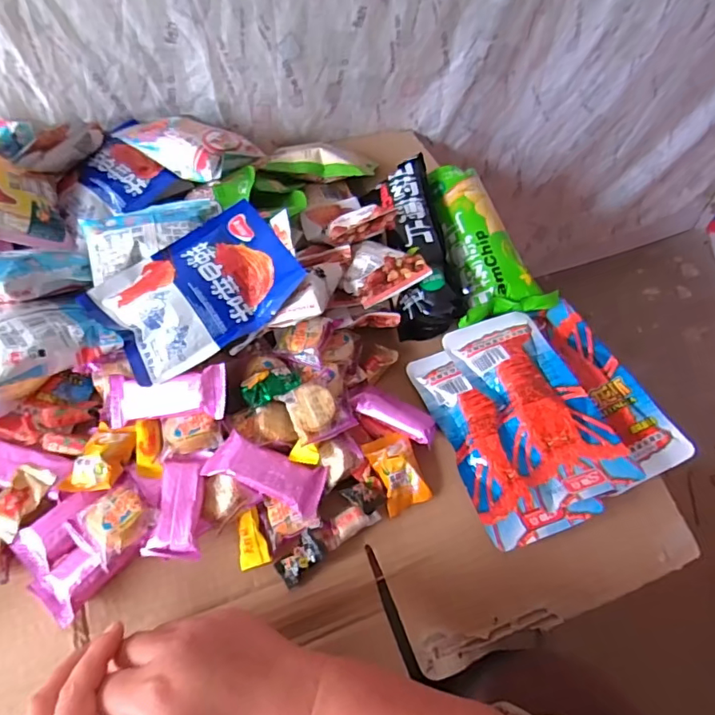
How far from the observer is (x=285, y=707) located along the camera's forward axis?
0.275 m

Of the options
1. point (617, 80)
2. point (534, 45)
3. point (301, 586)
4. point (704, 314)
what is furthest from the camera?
point (704, 314)

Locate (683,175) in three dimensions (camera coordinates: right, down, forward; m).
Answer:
(0.697, -0.389, 1.076)

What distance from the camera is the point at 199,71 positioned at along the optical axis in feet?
1.836

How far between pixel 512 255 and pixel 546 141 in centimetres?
43.5

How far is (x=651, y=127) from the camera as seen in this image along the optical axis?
0.888 meters

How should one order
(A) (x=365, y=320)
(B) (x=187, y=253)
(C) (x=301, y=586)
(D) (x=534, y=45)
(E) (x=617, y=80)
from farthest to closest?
(E) (x=617, y=80), (D) (x=534, y=45), (A) (x=365, y=320), (B) (x=187, y=253), (C) (x=301, y=586)

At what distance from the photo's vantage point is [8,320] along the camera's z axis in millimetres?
399

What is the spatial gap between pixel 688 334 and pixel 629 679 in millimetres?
723

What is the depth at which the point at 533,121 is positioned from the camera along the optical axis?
0.802m

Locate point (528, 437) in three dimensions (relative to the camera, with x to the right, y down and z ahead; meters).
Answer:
(0.153, 0.072, 0.451)

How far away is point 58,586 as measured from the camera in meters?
0.373

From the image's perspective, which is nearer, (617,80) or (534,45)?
(534,45)

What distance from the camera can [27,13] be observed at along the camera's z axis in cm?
46.4

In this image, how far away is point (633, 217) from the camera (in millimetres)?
1146

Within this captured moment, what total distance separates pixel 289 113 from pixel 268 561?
0.530m

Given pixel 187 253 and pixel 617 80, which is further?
pixel 617 80

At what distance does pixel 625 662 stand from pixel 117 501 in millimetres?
812

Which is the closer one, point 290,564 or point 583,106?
point 290,564

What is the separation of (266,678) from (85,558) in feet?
0.605

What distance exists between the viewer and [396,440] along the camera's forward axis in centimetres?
45.8

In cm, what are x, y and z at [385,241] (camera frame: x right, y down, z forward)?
(3.1, -12.7, 54.9)

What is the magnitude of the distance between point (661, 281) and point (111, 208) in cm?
118.5
